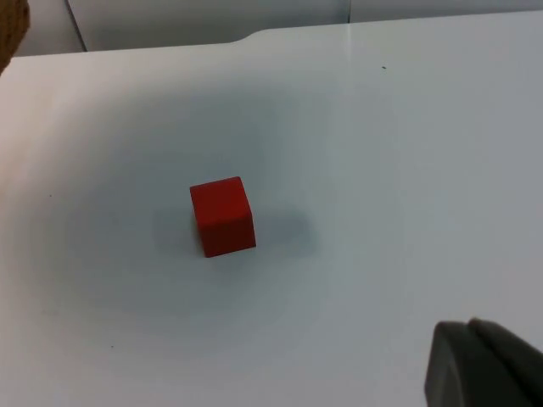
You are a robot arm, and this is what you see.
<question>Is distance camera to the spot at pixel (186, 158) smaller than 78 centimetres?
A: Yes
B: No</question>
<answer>A: Yes</answer>
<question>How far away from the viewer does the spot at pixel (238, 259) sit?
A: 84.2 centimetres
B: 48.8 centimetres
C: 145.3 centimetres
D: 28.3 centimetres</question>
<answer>B: 48.8 centimetres</answer>
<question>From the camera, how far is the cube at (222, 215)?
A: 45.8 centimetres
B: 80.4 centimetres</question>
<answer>A: 45.8 centimetres</answer>
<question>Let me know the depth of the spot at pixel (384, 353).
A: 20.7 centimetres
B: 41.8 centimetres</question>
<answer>B: 41.8 centimetres</answer>
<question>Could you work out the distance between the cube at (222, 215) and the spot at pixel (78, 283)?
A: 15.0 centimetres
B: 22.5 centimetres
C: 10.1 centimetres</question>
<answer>A: 15.0 centimetres</answer>
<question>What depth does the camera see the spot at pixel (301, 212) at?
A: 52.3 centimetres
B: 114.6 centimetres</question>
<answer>A: 52.3 centimetres</answer>
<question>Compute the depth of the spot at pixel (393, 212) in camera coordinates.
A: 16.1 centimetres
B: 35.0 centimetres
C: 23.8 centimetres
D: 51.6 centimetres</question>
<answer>D: 51.6 centimetres</answer>
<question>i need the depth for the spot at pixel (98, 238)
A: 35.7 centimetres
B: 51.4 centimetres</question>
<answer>B: 51.4 centimetres</answer>
